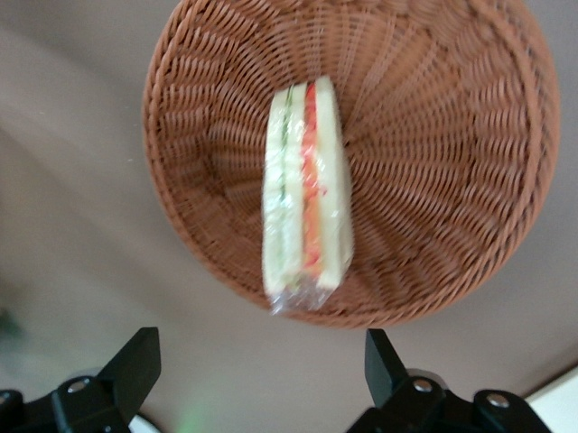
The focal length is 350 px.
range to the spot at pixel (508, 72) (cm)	21.0
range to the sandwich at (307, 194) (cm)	22.5
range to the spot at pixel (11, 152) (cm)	39.4
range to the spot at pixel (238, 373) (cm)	46.1
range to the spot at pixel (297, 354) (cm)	41.9
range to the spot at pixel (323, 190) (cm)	22.5
